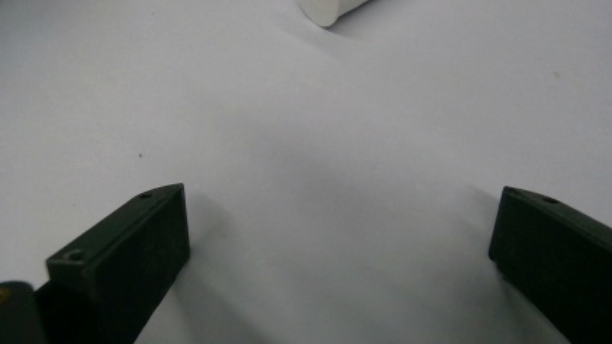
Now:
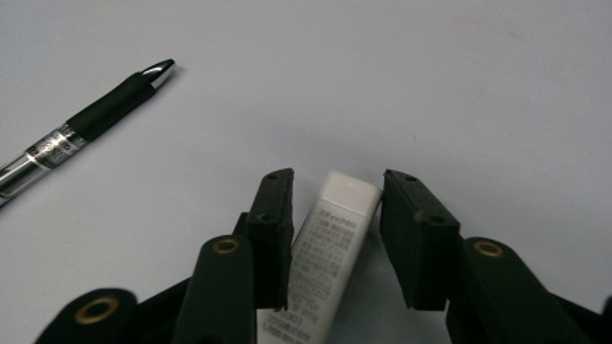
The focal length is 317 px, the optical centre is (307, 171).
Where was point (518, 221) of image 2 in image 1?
out of view
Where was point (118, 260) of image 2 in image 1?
out of view
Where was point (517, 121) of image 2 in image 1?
out of view
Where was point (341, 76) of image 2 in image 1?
out of view
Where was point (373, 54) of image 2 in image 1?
out of view
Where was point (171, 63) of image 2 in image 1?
out of view
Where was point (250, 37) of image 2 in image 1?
out of view
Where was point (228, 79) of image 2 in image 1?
out of view
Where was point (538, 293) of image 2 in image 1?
on the gripper
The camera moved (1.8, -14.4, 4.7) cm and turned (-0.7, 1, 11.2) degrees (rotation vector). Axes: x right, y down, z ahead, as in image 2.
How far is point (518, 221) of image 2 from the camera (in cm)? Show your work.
Match in image 1: out of view, so can't triangulate
Estimated depth ~ 11.4 cm
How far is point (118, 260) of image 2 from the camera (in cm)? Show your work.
Match in image 1: out of view, so can't triangulate
Estimated depth ~ 11.9 cm
